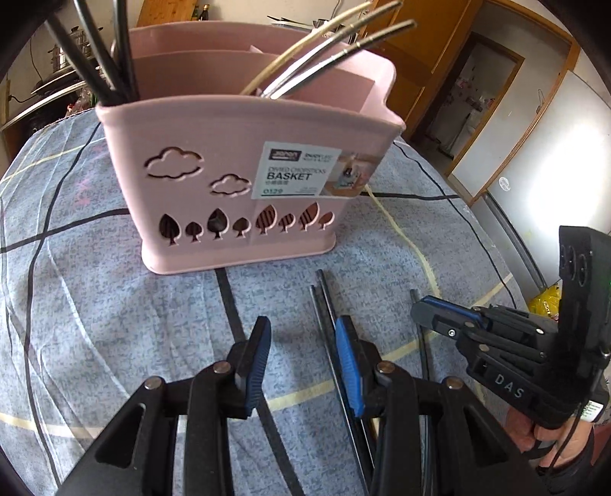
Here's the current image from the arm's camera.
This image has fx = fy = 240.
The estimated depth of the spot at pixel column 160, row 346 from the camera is 107 millimetres.
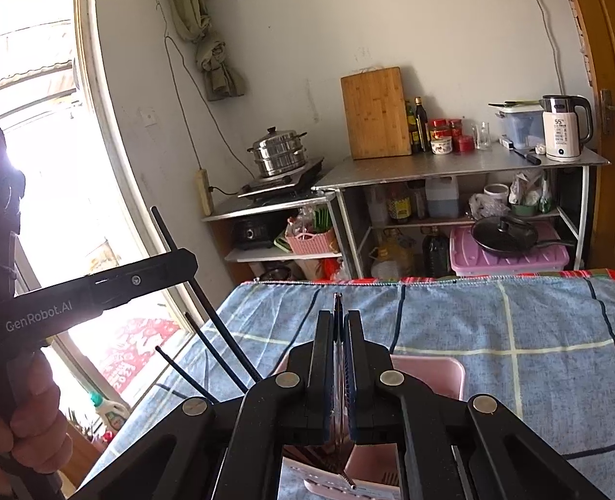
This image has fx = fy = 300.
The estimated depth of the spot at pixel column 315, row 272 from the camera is 1672 millimetres.
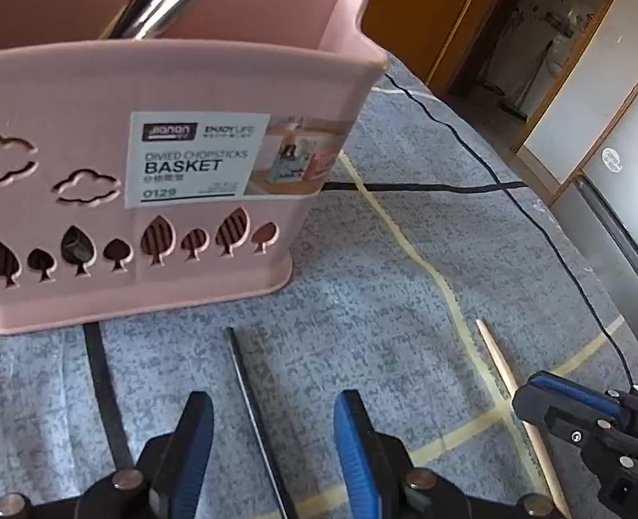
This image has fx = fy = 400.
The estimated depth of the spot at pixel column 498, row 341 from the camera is 206 millimetres.
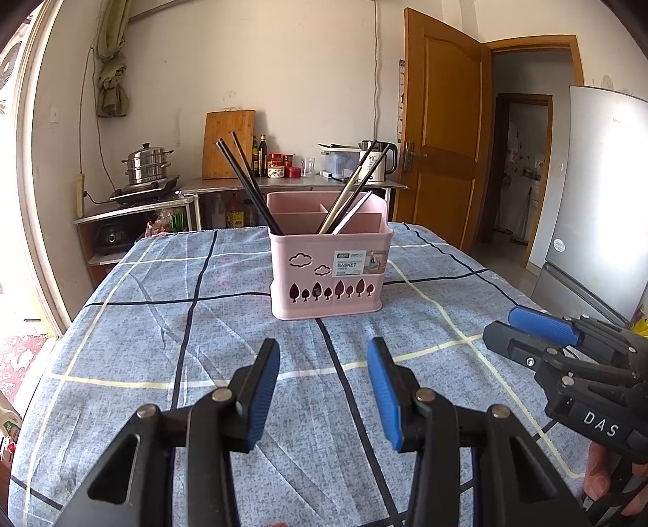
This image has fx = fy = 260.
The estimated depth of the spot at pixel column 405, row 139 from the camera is 1373 millimetres.
